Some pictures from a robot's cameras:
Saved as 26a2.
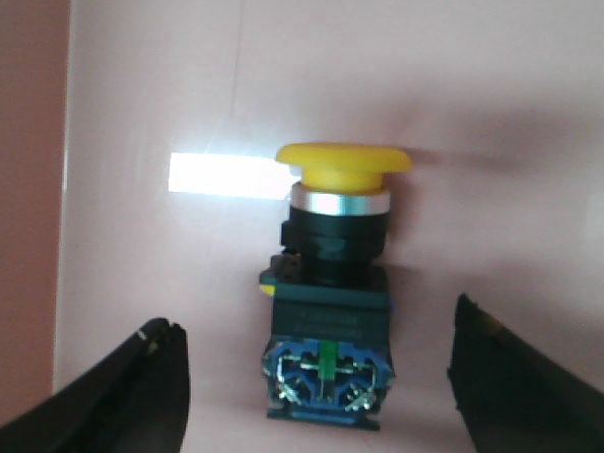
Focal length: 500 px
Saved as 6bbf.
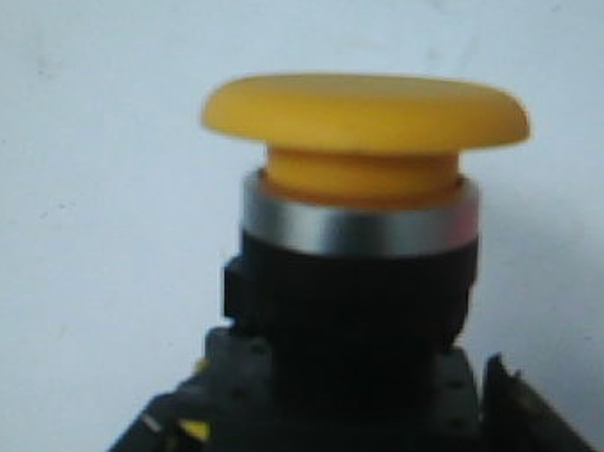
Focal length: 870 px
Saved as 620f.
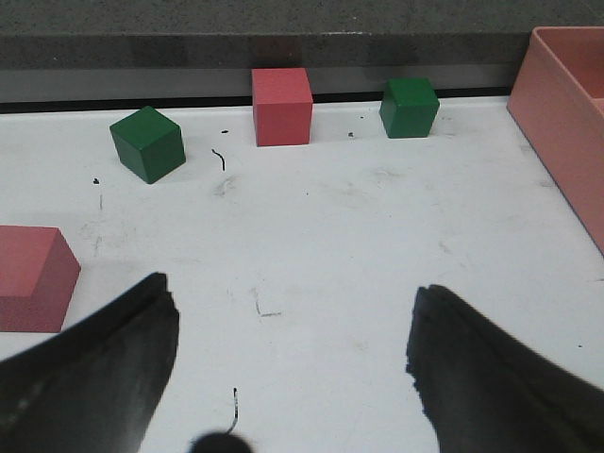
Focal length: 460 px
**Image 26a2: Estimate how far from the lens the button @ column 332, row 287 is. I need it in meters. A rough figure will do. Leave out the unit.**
0.13

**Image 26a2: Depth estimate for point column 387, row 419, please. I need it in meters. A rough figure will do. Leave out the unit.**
0.17

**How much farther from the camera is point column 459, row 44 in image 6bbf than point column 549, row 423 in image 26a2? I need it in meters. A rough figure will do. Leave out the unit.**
0.20

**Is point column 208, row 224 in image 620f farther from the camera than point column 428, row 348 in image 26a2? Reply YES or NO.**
YES.

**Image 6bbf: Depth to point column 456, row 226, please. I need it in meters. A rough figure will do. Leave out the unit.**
0.09

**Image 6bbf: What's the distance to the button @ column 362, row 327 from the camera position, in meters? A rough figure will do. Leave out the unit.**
0.09

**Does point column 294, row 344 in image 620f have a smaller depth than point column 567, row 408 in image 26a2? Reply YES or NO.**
NO.

